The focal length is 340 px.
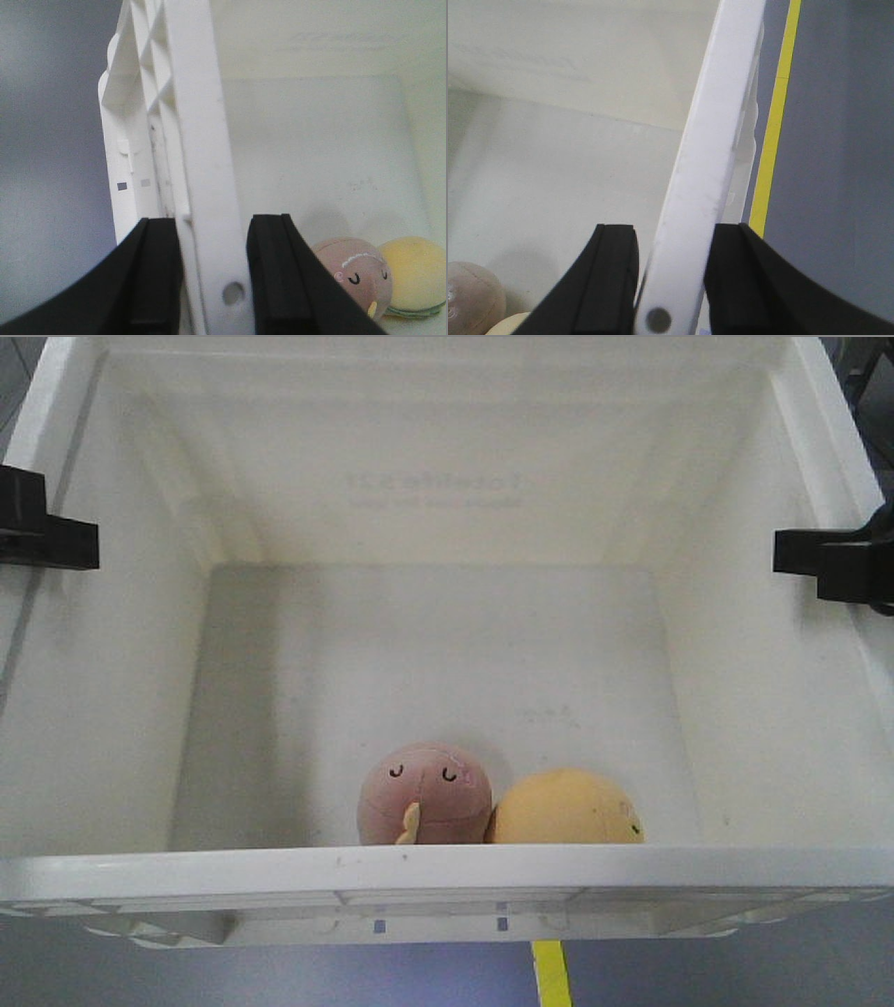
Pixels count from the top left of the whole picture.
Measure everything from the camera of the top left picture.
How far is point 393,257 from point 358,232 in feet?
0.224

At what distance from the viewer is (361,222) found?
0.398 m

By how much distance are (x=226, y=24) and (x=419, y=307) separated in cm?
29.3

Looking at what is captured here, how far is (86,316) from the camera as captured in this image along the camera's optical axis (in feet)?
0.208

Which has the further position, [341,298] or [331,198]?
[331,198]

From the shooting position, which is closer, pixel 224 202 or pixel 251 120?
pixel 224 202

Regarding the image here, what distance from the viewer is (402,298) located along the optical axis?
1.001 ft

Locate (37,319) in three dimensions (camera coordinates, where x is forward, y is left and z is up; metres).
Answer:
(0.063, 0.032, -0.031)

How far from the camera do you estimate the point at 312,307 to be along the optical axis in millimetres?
69

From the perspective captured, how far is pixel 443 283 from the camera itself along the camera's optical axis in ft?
1.008

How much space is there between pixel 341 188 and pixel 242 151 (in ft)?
0.405

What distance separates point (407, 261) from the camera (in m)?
0.318

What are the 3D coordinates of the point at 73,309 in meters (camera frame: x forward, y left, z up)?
(0.066, 0.027, -0.030)

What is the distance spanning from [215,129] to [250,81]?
11.65 inches

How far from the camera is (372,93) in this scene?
427mm

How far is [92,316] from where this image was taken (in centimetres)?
6.3

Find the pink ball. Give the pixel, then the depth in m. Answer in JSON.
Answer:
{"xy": [355, 275], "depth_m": 0.276}

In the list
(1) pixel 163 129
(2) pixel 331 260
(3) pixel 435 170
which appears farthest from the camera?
(3) pixel 435 170
